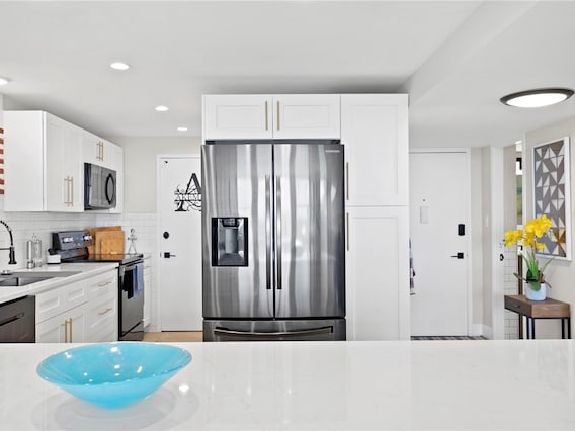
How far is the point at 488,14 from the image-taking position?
7.09ft

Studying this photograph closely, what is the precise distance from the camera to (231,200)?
3.25m

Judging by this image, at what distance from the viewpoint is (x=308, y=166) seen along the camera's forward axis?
3.26 meters

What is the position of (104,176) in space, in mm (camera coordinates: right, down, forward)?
(-1928, -411, 4921)

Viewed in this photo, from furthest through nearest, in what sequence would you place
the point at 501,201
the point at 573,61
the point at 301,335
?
the point at 501,201, the point at 301,335, the point at 573,61

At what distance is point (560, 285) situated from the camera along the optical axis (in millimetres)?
3811

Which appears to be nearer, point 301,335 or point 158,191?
point 301,335

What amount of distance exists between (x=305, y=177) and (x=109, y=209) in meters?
2.96

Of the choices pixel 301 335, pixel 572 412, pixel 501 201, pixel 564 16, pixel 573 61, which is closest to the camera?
pixel 572 412

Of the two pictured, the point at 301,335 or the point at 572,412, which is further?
the point at 301,335

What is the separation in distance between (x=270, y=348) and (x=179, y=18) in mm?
1772

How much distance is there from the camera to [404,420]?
0.96 meters

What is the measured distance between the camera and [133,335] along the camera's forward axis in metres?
4.92

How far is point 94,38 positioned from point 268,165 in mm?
1314

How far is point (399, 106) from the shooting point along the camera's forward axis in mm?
3414

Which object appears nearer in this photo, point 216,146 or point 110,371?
point 110,371

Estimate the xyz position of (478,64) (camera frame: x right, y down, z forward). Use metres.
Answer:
(1.01, -0.80, 2.49)

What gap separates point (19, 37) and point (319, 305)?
96.8 inches

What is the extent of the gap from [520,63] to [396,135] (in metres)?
1.07

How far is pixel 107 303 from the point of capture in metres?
4.19

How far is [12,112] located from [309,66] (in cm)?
238

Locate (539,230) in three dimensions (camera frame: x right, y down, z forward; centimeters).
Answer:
(197, 11, 367)

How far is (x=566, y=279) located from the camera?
3726 millimetres
